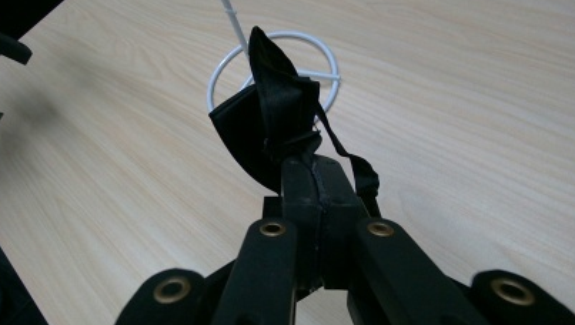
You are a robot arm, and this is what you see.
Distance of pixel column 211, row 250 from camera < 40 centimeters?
Yes.
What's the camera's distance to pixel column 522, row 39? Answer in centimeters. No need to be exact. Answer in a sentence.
In this image, the depth of pixel column 522, row 39 is roughly 27 centimeters.
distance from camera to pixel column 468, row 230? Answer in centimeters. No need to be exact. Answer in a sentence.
Pixel column 468, row 230 has a depth from the camera of 22 centimeters.
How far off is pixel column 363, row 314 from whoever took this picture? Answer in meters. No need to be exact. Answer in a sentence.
The estimated depth of pixel column 363, row 314 from the camera is 0.07 meters.
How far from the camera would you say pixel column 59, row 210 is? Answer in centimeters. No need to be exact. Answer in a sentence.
In this image, the depth of pixel column 59, row 210 is roughly 31 centimeters.
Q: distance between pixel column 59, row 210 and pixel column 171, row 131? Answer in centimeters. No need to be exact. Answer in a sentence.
The real-world distance between pixel column 59, row 210 and pixel column 171, row 131 is approximately 14 centimeters.
